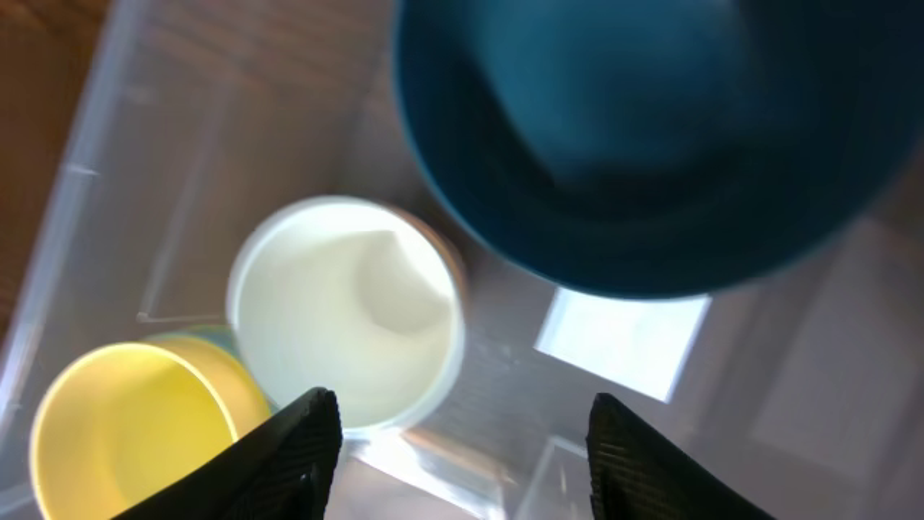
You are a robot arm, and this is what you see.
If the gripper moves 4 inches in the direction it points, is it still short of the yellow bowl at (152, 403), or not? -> no
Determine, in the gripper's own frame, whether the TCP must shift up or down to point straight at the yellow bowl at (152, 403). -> down
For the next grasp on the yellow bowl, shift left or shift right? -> left
